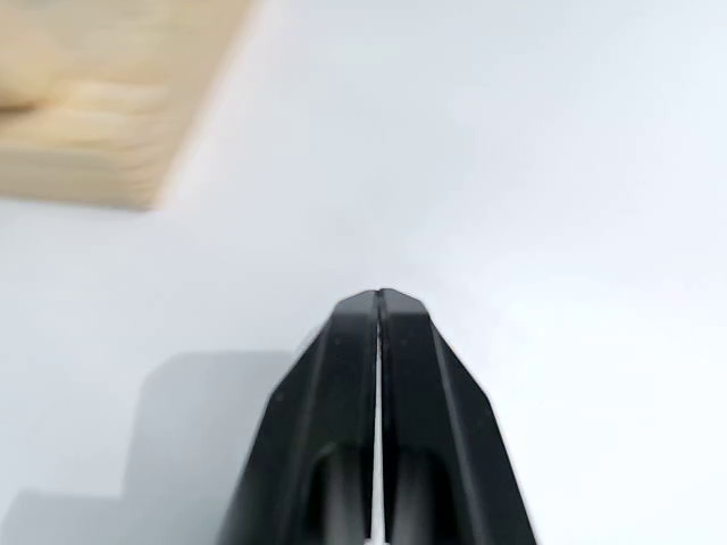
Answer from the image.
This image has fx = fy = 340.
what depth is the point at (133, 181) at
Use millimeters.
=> 130 mm.
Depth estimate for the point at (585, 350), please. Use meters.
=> 0.116 m.
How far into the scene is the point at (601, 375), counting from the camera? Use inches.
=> 4.4 in.
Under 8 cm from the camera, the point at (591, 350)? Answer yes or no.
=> No.
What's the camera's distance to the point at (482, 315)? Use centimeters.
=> 11.9 cm.
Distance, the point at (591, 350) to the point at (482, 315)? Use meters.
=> 0.038 m.
